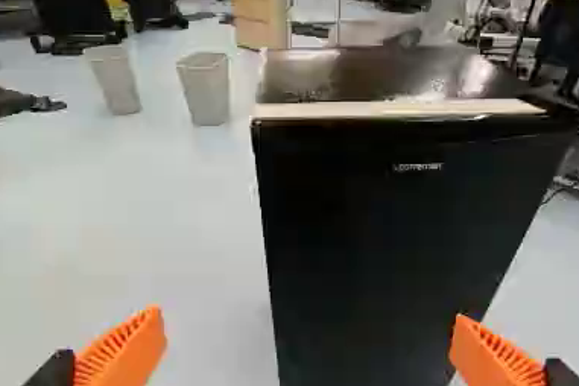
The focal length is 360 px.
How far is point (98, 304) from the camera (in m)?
1.223
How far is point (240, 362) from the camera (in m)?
1.063
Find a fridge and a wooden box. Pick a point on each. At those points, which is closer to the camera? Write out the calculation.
Fridge: at (383, 254), depth: about 63.8 cm
Wooden box: at (262, 11), depth: about 320.0 cm
Depths: 63.8 < 320.0
Closer to the camera: fridge
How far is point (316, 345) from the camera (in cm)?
80.9
